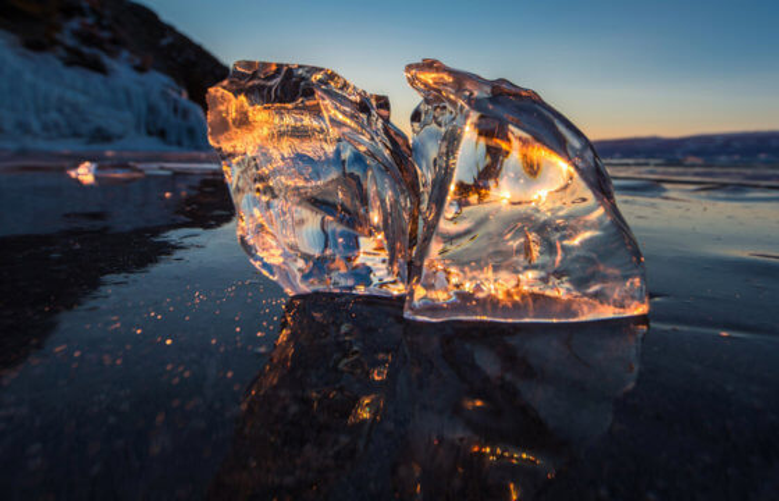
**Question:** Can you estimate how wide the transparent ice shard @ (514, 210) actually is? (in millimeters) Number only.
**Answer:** 254

